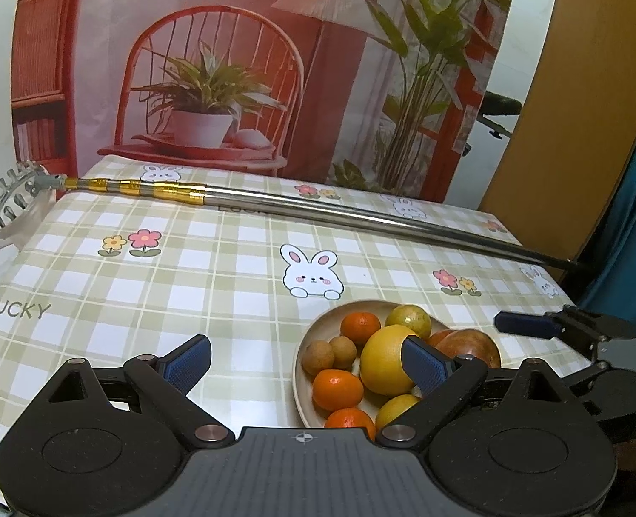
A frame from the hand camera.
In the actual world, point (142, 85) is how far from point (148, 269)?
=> Close to 47.2 cm.
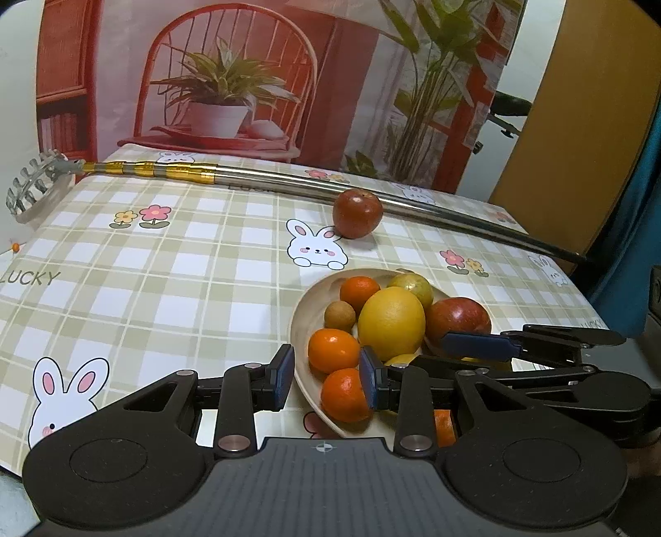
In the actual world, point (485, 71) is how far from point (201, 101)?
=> Close to 71.4 cm.
